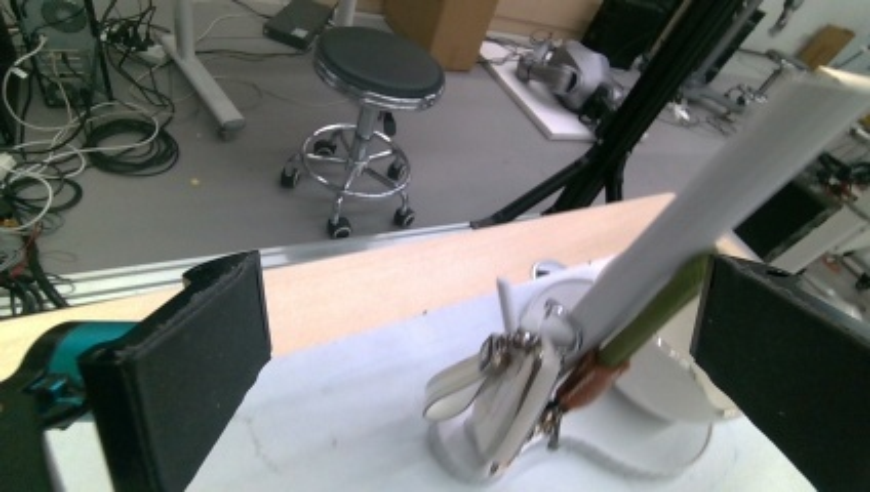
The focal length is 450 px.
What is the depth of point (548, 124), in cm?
205.4
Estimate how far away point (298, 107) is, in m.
1.575
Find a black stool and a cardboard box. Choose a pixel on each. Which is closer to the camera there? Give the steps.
Black stool: at (372, 66), depth ≈ 100.8 cm
Cardboard box: at (446, 25), depth ≈ 200.0 cm
Compare the depths: 100.8 < 200.0
Closer to the camera: black stool
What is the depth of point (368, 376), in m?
0.298
